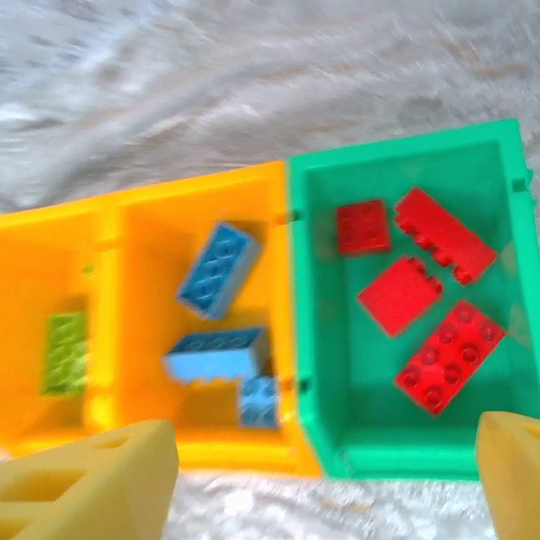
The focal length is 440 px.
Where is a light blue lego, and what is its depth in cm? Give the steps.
Pixel: (227, 354)
Endpoints: (165, 358), (267, 352)
Span in the image = √((267 − 165)² + (358 − 352)²) = 102 px
True span ≈ 6.8 cm
Distance = focal length × true span / span in the image = 440 × 6.8 / 102 = 29.3 cm
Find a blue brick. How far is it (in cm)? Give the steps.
Pixel: (225, 261)
Endpoints: (197, 310), (242, 232)
Span in the image = √((242 − 197)² + (310 − 232)²) = 90 px
True span ≈ 6.3 cm
Distance = focal length × true span / span in the image = 440 × 6.3 / 90 = 30.8 cm
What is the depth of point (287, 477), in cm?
29.4
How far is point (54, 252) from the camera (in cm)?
35.4
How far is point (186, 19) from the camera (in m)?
0.390
